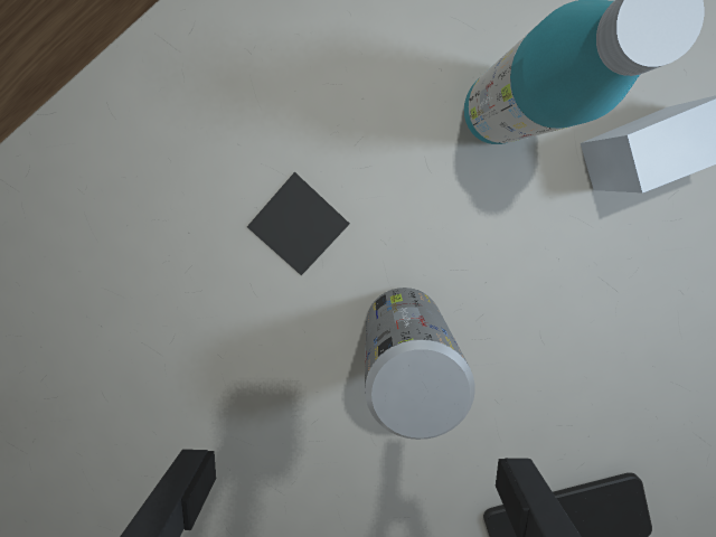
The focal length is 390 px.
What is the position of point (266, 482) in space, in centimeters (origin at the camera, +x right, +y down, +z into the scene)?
(-9.1, 21.4, 39.4)

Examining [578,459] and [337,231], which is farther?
[578,459]

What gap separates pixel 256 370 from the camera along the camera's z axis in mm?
367

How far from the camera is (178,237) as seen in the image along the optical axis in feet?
1.118

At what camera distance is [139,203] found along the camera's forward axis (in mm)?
335

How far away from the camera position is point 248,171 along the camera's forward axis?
327 mm

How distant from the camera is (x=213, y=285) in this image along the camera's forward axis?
0.350 m

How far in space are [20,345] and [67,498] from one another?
169 mm

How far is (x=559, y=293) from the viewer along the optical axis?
343 mm

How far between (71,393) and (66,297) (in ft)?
0.317

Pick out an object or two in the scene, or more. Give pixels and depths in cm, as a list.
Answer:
- phone [593,509]: 38.1 cm
- tile [298,224]: 33.3 cm
- bottle [577,65]: 16.7 cm
- block [653,148]: 25.9 cm
- can [414,367]: 23.0 cm

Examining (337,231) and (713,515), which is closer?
(337,231)

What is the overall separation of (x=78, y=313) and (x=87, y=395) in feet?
0.270

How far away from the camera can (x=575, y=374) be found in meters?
0.359

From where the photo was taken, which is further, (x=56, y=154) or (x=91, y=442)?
(x=91, y=442)

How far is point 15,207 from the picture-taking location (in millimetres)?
339

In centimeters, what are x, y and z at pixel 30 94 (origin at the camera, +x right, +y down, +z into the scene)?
(-84.1, -44.7, 101.5)

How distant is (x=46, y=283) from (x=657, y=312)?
0.541 m
